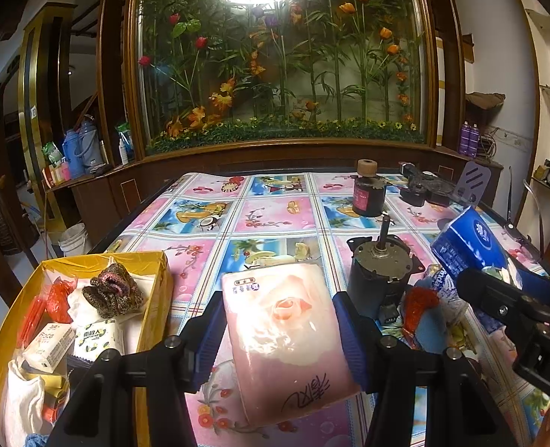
Question: In terms of distance to the camera, which is greater: the pink tissue pack at column 286, row 336 or the spot at pixel column 343, row 98?
Answer: the spot at pixel column 343, row 98

Question: Work out how far the spot at pixel column 292, row 111 is from the spot at pixel column 329, row 340. No need to be exact.
Answer: around 131 centimeters

Question: Find the depth of the spot at pixel column 263, row 95. No need to be exact.
Answer: around 116 centimeters

Question: How far from the spot at pixel column 282, row 230 is the pink tissue pack at column 286, row 336? No need to be exact.
Answer: around 26 centimeters

Question: depth from camera for the spot at pixel column 329, row 340
No need to be exact.
Answer: around 9 centimeters

Question: For this image, determine the depth of the spot at pixel column 282, row 230. No need to be exact.
Answer: around 35 centimeters

Question: distance camera the spot at pixel column 416, row 287
No need to be exact.
Answer: around 18 centimeters

